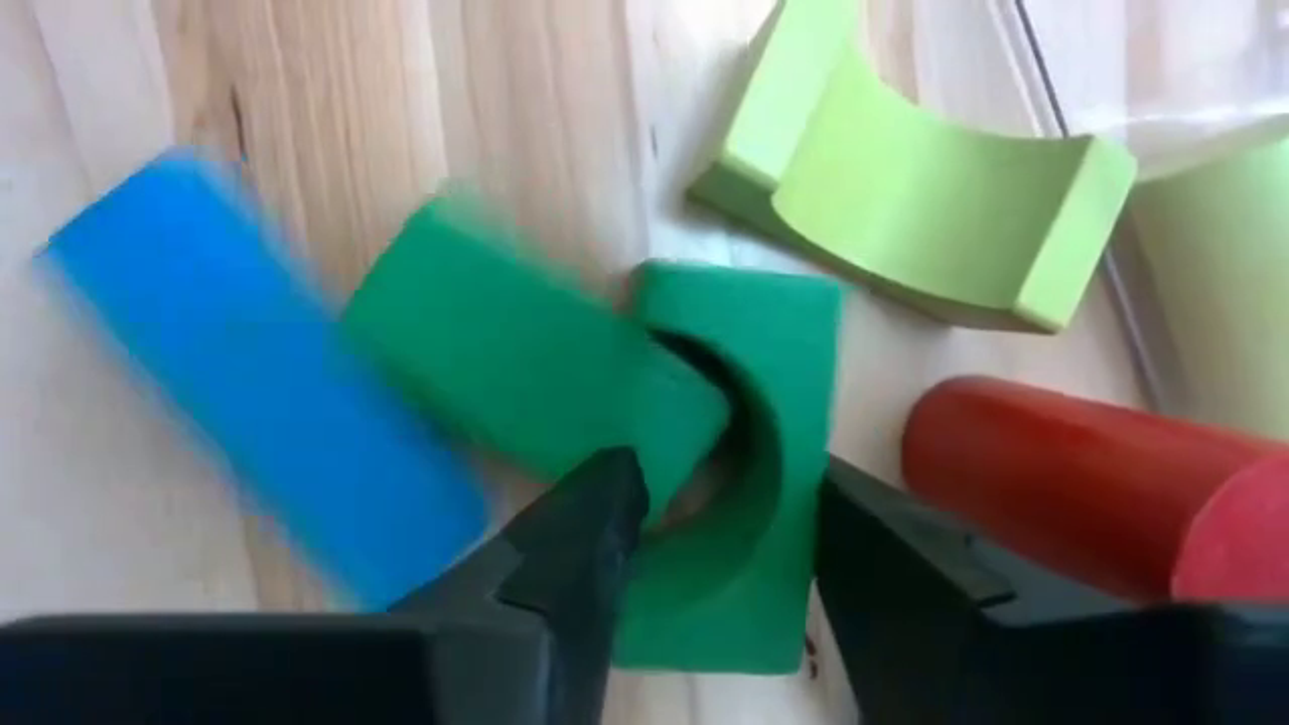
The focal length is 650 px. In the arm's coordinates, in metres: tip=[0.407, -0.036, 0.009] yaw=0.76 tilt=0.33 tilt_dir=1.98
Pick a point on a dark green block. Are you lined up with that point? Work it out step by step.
Dark green block: at (528, 389)
Going straight down, the gripper lands at: (717, 477)
Offset right in the picture: about -0.031 m
Offset up in the picture: about 0.015 m
Picture right, in the arm's axes = (cos(yaw), sin(yaw)) = (cos(0.76), sin(0.76)) = (0.725, 0.689)
Picture up, in the arm's axes = (-sin(yaw), cos(yaw)) = (-0.689, 0.725)
Move = offset right * picture right + offset up * picture up = -0.031 * (0.725, 0.689) + 0.015 * (-0.689, 0.725) = (-0.033, -0.010) m
Target = tip + move = (0.407, -0.036) + (-0.033, -0.010) = (0.374, -0.046) m
Distance to move = sqrt((-0.033)^2 + (-0.010)^2) = 0.034 m
Lined up (within 0.02 m)? 0.034 >= 0.02, so no
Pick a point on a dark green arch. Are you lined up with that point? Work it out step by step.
Dark green arch: at (750, 468)
Going straight down, the gripper lands at: (717, 477)
Offset right in the picture: about 0.006 m
Offset up in the picture: about 0.002 m
Picture right, in the arm's axes = (cos(yaw), sin(yaw)) = (cos(0.76), sin(0.76)) = (0.725, 0.689)
Picture up, in the arm's axes = (-sin(yaw), cos(yaw)) = (-0.689, 0.725)
Move = offset right * picture right + offset up * picture up = 0.006 * (0.725, 0.689) + 0.002 * (-0.689, 0.725) = (0.003, 0.006) m
Target = tip + move = (0.407, -0.036) + (0.003, 0.006) = (0.410, -0.030) m
Distance to move = sqrt(0.003^2 + 0.006^2) = 0.007 m
Lined up (within 0.02 m)? 0.007 < 0.02, so yes
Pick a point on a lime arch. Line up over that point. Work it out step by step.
Lime arch: at (907, 186)
Going straight down, the gripper lands at: (717, 477)
Offset right in the picture: about 0.031 m
Offset up in the picture: about 0.048 m
Picture right, in the arm's axes = (cos(yaw), sin(yaw)) = (cos(0.76), sin(0.76)) = (0.725, 0.689)
Picture up, in the arm's axes = (-sin(yaw), cos(yaw)) = (-0.689, 0.725)
Move = offset right * picture right + offset up * picture up = 0.031 * (0.725, 0.689) + 0.048 * (-0.689, 0.725) = (-0.011, 0.056) m
Target = tip + move = (0.407, -0.036) + (-0.011, 0.056) = (0.396, 0.020) m
Distance to move = sqrt((-0.011)^2 + 0.056^2) = 0.057 m
Lined up before moving (within 0.02 m)? 0.057 >= 0.02, so no
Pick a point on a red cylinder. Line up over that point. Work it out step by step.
Red cylinder: at (1070, 478)
Going straight down, the gripper lands at: (717, 477)
Offset right in the picture: about 0.042 m
Offset up in the picture: about 0.005 m
Picture right, in the arm's axes = (cos(yaw), sin(yaw)) = (cos(0.76), sin(0.76)) = (0.725, 0.689)
Picture up, in the arm's axes = (-sin(yaw), cos(yaw)) = (-0.689, 0.725)
Move = offset right * picture right + offset up * picture up = 0.042 * (0.725, 0.689) + 0.005 * (-0.689, 0.725) = (0.027, 0.033) m
Target = tip + move = (0.407, -0.036) + (0.027, 0.033) = (0.434, -0.003) m
Distance to move = sqrt(0.027^2 + 0.033^2) = 0.043 m
Lined up before moving (within 0.02 m)? 0.043 >= 0.02, so no
